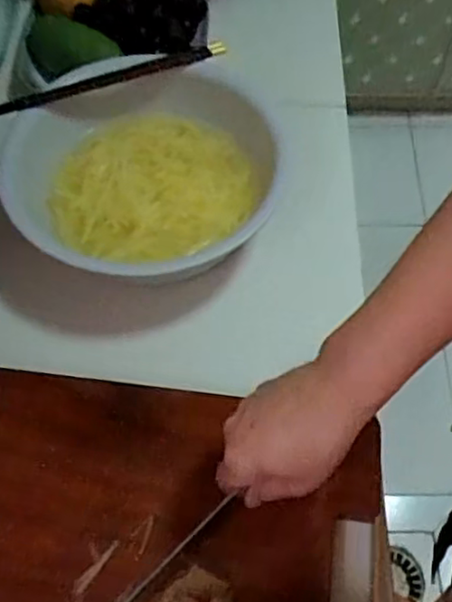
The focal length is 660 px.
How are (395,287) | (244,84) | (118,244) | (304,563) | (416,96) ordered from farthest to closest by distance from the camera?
(416,96) > (244,84) > (118,244) > (304,563) > (395,287)

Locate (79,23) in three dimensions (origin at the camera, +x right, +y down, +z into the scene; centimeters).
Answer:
(-15.6, -29.3, 71.9)

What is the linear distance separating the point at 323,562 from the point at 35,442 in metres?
0.24

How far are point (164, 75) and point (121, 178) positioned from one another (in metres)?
0.11

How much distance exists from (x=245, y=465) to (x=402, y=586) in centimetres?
92.6

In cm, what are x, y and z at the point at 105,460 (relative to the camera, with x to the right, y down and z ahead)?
(-9.4, 12.5, 50.8)

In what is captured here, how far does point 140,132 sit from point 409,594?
37.59 inches

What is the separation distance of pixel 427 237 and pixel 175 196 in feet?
1.00

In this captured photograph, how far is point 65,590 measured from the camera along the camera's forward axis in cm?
45.5

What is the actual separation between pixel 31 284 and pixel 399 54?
127.0 cm

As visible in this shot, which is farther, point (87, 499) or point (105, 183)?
point (105, 183)

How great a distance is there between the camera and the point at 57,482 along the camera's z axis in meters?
0.50

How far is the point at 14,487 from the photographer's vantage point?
1.646 feet

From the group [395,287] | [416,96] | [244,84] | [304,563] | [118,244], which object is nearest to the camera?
[395,287]

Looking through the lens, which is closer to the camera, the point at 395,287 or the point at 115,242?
the point at 395,287

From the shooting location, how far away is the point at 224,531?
48.7cm

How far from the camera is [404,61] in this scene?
159.8 centimetres

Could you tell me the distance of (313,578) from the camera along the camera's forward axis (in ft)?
1.56

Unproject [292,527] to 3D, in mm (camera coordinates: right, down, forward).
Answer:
(51, 173, 490)

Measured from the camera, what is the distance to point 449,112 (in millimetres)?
1736

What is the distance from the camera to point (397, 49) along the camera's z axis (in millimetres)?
1573

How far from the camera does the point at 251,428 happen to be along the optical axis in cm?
40.9

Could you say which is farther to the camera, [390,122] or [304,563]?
[390,122]
